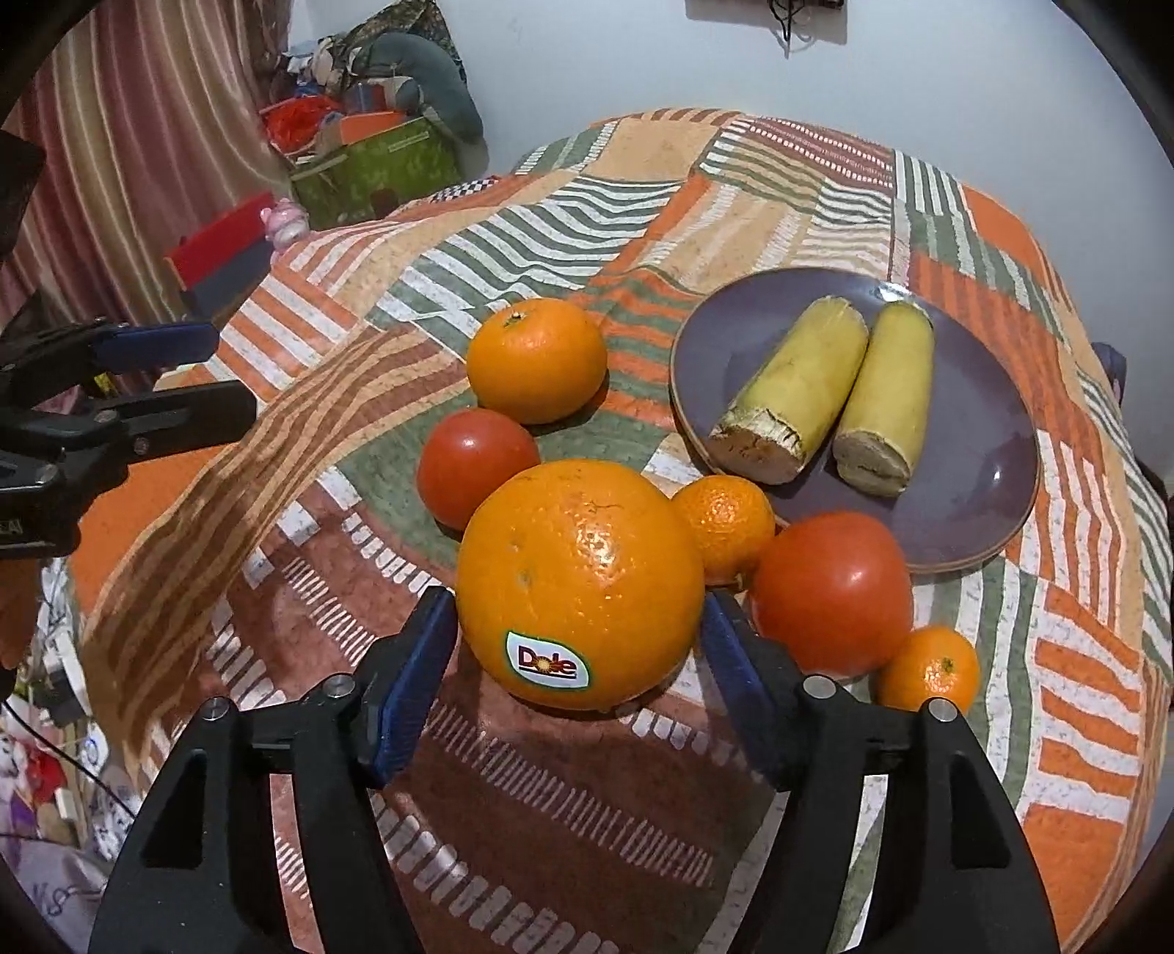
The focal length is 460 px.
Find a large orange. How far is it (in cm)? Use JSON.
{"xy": [580, 577], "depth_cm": 9.4}
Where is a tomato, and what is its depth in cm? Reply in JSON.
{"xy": [475, 448], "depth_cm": 14.9}
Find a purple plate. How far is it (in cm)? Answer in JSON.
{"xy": [735, 326], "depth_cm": 20.9}
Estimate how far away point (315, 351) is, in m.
0.26
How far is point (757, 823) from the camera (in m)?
0.09
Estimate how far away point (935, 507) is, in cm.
13.9
